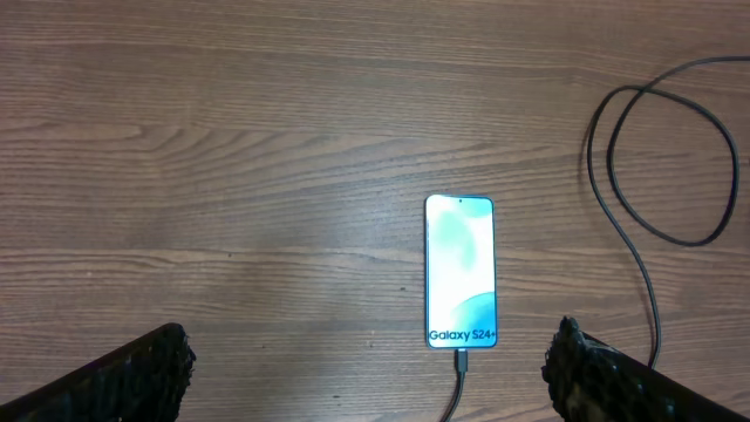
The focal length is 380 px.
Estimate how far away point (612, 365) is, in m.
0.07
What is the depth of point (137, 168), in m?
0.38
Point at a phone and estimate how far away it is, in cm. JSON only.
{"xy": [459, 223], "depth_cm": 40.8}
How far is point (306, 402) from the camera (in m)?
0.37
